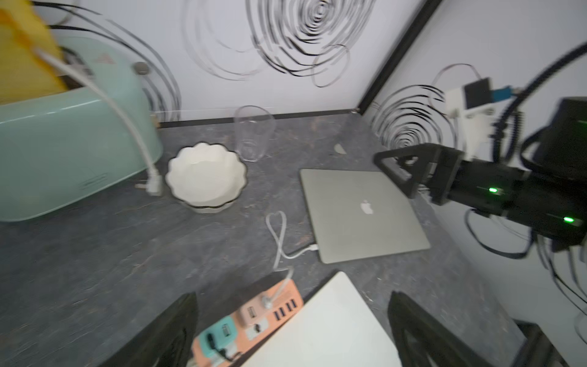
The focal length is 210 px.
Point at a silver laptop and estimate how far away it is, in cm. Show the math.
Pixel: (365, 223)
Endpoints: (359, 171), (371, 256)
Apparent size = √((371 − 359)² + (256 − 171)²) = 86 px
True size ≈ 21.2 cm
Depth = focal length × true size / apparent size = 210 × 21.2 / 86 = 51.8 cm
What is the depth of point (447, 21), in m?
0.534
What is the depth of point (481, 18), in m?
0.480
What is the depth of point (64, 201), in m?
0.302
